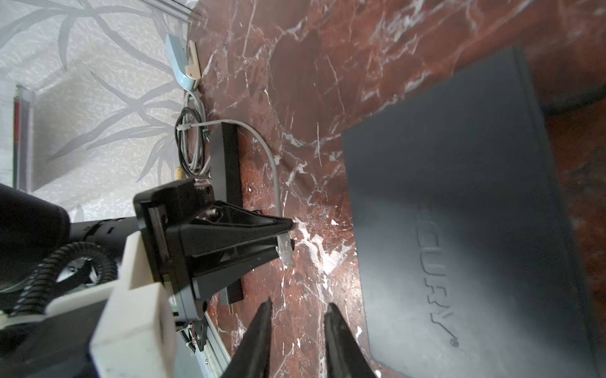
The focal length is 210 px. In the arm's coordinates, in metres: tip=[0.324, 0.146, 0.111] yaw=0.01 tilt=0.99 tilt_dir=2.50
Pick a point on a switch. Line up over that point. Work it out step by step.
Switch: pixel (459, 213)
Going straight down, the gripper lands at: (381, 274)
Gap right in the picture ≈ 0.044 m
Gap up in the picture ≈ 0.040 m
Picture right, in the arm's axes = (cos(yaw), sin(yaw)) = (cos(0.01), sin(0.01)) = (1.000, 0.010)
Picture up, in the arm's axes = (-sin(yaw), cos(yaw)) = (-0.010, 1.000)
Move = gap right · picture right + gap up · picture up = 0.044 · (1.000, 0.010) + 0.040 · (-0.010, 1.000) = (0.044, 0.040) m
New position = tip + move = (0.324, 0.146) + (0.044, 0.040) = (0.368, 0.186) m
Distance to move = √(0.044² + 0.040²) = 0.059 m
Lined up before moving (within 0.02 m)? 0.059 ≥ 0.02, so no
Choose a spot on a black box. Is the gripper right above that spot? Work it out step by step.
Black box: pixel (229, 164)
Going straight down, the gripper lands at: (381, 274)
Gap right in the picture ≈ -0.262 m
Gap up in the picture ≈ 0.108 m
Picture right, in the arm's axes = (cos(yaw), sin(yaw)) = (cos(0.01), sin(0.01)) = (1.000, 0.010)
Picture up, in the arm's axes = (-sin(yaw), cos(yaw)) = (-0.010, 1.000)
Move = gap right · picture right + gap up · picture up = -0.262 · (1.000, 0.010) + 0.108 · (-0.010, 1.000) = (-0.263, 0.105) m
New position = tip + move = (0.324, 0.146) + (-0.263, 0.105) = (0.061, 0.251) m
Distance to move = √((-0.263)² + 0.105²) = 0.283 m
Lined up (within 0.02 m)? 0.283 ≥ 0.02, so no
